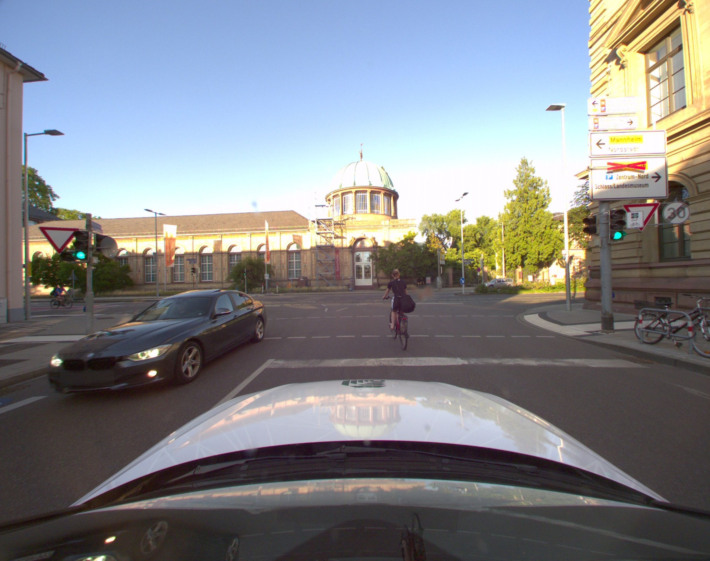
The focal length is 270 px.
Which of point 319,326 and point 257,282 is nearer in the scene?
point 319,326

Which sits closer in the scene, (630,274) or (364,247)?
(630,274)

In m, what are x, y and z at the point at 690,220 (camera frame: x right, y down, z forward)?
(9.72, -1.69, 7.82)

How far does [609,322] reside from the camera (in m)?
8.26

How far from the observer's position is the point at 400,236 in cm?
4093

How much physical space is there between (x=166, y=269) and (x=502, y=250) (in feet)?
178

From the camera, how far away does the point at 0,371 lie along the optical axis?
5056 millimetres

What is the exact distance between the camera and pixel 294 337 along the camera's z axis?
7.25m

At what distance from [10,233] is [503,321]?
20.6 m

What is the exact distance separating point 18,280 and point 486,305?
22.6m

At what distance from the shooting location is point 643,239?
30.7 ft

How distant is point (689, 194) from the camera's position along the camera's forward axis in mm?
7818

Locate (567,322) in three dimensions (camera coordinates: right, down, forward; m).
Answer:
(6.93, 1.44, 8.86)

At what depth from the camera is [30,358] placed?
583cm

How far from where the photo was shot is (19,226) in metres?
11.8

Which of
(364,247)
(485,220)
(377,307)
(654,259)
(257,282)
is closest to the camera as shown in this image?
(654,259)

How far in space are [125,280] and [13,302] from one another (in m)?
37.9

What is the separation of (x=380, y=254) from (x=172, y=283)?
34450mm

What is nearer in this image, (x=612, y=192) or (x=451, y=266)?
(x=612, y=192)

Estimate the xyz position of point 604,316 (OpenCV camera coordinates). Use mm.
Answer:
(8615, 1296, 9361)

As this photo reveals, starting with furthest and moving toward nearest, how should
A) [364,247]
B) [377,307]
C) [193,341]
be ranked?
[364,247] > [377,307] > [193,341]

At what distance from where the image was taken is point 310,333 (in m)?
7.83

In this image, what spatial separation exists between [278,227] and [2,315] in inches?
1307
